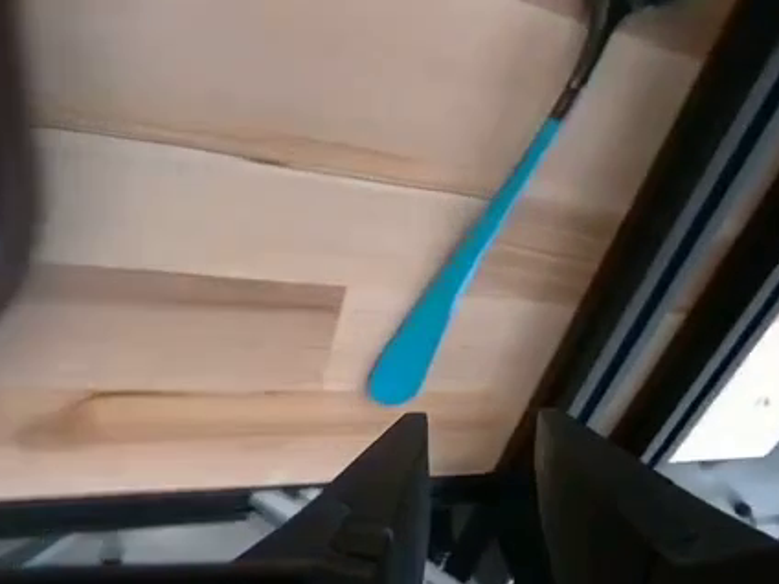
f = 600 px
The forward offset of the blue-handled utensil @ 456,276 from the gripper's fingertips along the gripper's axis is 0.10 metres.
